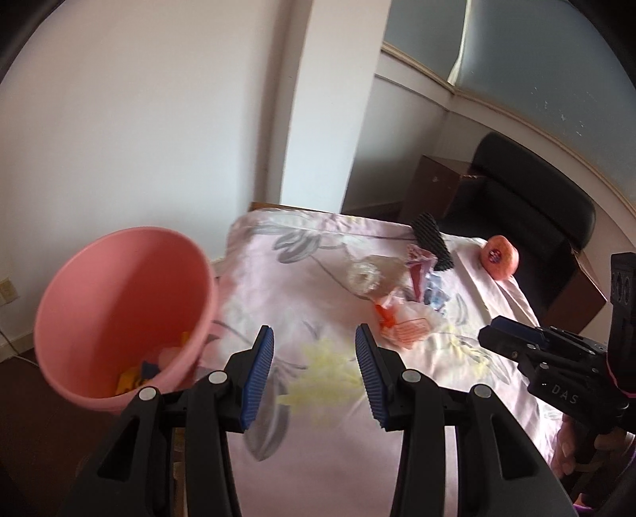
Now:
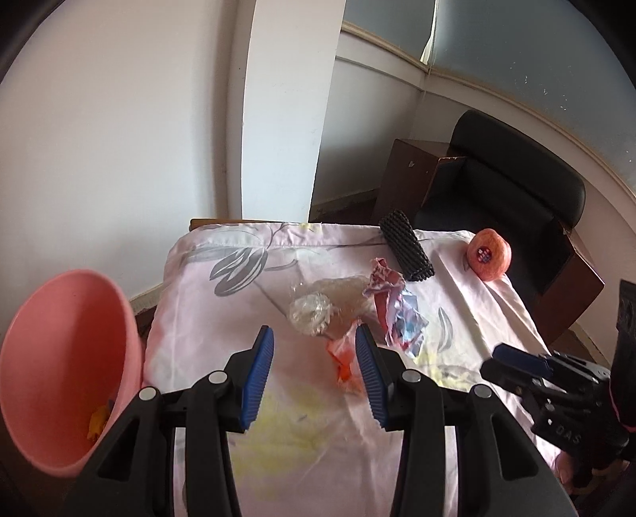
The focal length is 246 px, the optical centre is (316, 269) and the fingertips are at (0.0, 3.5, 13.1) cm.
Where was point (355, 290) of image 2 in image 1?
[395, 265]
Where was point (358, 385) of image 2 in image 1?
[399, 332]
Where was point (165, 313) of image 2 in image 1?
[236, 270]
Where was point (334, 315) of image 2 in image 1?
[380, 281]
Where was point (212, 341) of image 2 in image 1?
[277, 297]
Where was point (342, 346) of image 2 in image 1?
[388, 302]
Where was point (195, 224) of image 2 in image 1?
[255, 206]
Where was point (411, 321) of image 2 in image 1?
[436, 295]
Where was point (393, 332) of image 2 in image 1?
[424, 298]
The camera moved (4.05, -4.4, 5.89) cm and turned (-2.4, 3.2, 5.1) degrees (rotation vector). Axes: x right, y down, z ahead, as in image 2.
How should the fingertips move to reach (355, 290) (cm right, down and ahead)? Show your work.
In image 1: (395, 265)
Lens distortion: small
Corrected for the turn = (395, 265) rotated by (2.4, -3.2, -5.1) degrees = (379, 249)
Disparity in y = 249 - 290 = -41 px
Pixels from centre = 249 - 269 = -20 px
Depth = (focal length · move down - pixels from centre · move ahead) / disparity = (246 · (-4.4) - (-20) · 5.89) / (-41) = (-1082.4 - (-117.8)) / (-41) = -964.6 / (-41) = 23.5 cm
Right of the camera = (x - centre x) · depth / focal length = (355 - 316) · 23.5 / 246 = 3.7 cm
Down from the camera = (y - centre y) · depth / focal length = (290 - 269) · 23.5 / 246 = 2.0 cm
From the fingertips = (right, down, depth) - fingertips = (3.7, 2.0, 23.5) - (0.0, 3.5, 13.1) = (3.7, -1.5, 10.4) cm
Between the fingers? no
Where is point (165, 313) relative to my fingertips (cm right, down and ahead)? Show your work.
In image 1: (236, 270)
Lens distortion: too large to triangulate
Depth by eye ≈ 20.3 cm
Right of the camera ≈ -14.7 cm
Down from the camera ≈ 4.2 cm
From the fingertips = (right, down, depth) - fingertips = (-14.7, 4.2, 20.3) - (0.0, 3.5, 13.1) = (-14.7, 0.7, 7.2) cm
Between the fingers? no
